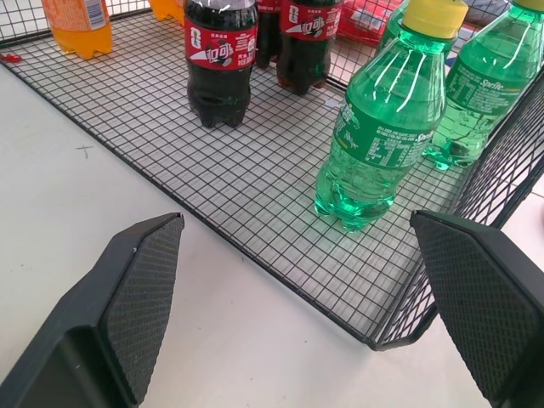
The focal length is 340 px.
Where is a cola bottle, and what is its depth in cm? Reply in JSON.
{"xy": [219, 25], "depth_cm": 26.0}
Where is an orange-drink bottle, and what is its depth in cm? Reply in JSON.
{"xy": [80, 25], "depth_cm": 35.3}
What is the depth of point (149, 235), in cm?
7.9
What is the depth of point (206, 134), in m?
0.336
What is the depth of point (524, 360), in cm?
6.0
